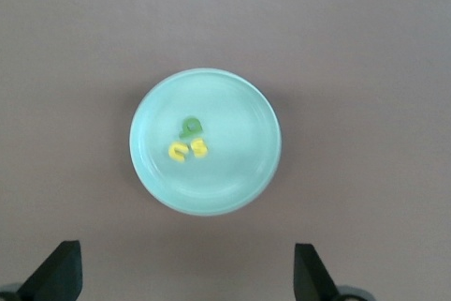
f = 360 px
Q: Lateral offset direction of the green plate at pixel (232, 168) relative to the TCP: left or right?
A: right
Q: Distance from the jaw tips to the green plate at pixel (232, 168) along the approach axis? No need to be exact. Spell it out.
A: thirty-five centimetres
